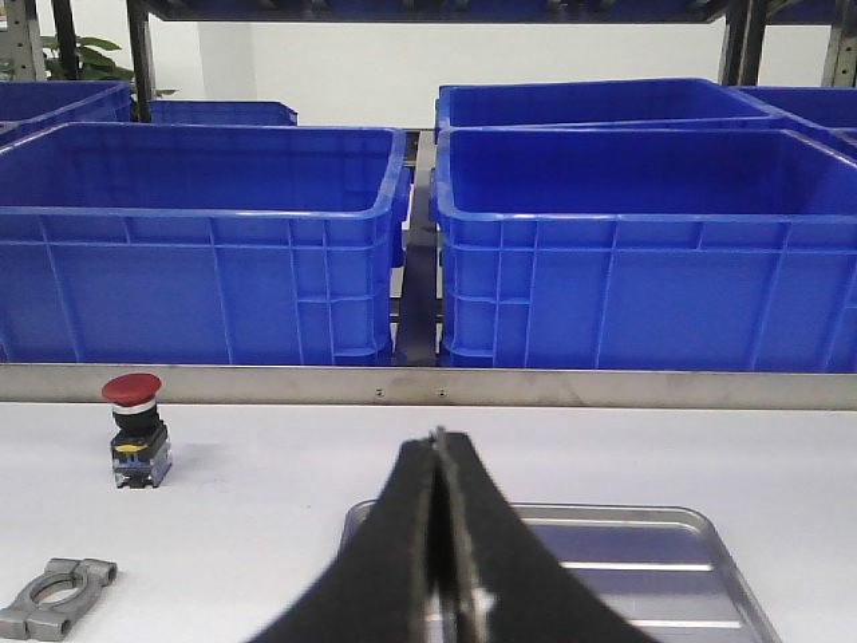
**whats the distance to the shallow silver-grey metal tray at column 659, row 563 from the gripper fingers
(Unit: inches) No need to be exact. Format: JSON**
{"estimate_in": 13}

